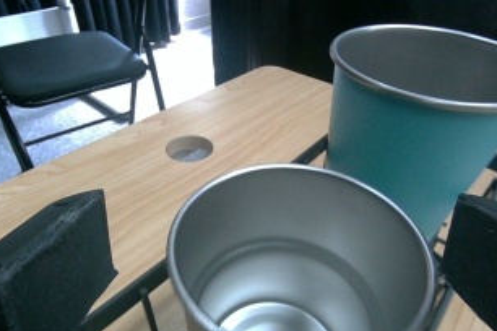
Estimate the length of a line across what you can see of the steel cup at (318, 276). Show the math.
Physical span ≈ 6.6 cm
Endpoints: (171, 276), (434, 276)
Apparent span = 434 - 171 = 263 px
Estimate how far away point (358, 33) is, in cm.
16.8
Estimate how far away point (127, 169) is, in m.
0.344
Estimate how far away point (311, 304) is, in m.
0.162
